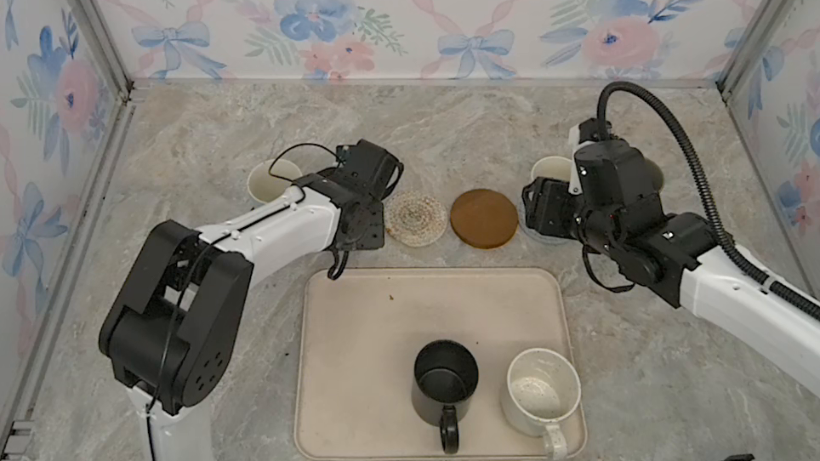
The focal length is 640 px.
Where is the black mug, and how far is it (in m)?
(445, 378), 0.859 m
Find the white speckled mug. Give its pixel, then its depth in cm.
(543, 386), 85.1 cm
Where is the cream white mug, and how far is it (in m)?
(547, 167), 1.107 m
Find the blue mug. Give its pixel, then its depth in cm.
(279, 173), 71.3 cm
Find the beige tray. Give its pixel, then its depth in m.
(362, 329), 0.931 m
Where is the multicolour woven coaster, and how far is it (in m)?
(417, 220), 1.026 m
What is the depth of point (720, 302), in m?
0.55
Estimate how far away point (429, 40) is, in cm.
119.7
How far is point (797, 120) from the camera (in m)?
1.07
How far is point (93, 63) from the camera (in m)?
1.18
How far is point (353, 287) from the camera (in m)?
0.96
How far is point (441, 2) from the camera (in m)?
1.12
